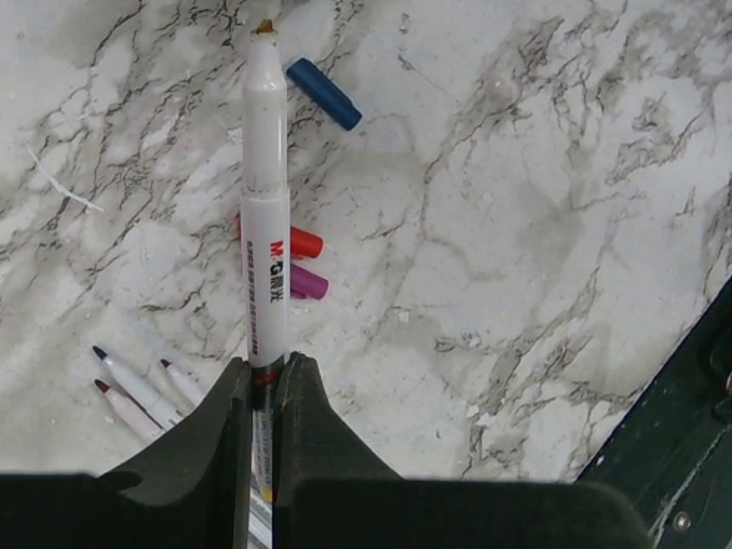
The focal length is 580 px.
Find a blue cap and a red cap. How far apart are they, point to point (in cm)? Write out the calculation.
Blue cap: at (326, 95), depth ≈ 27.7 cm
Red cap: at (306, 244), depth ≈ 27.3 cm
Gap in the image plane ≈ 7.2 cm
Depth gap = 27.7 - 27.3 = 0.4 cm
Total distance = sqrt(gap in the image plane^2 + depth gap^2) = sqrt(7.2^2 + 0.4^2) = 7.2 cm
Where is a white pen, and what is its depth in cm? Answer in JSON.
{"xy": [265, 216], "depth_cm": 10.9}
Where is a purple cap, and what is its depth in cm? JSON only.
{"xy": [309, 283], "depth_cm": 27.4}
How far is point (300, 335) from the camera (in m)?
0.284
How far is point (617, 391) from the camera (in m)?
0.350
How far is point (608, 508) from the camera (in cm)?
3.4
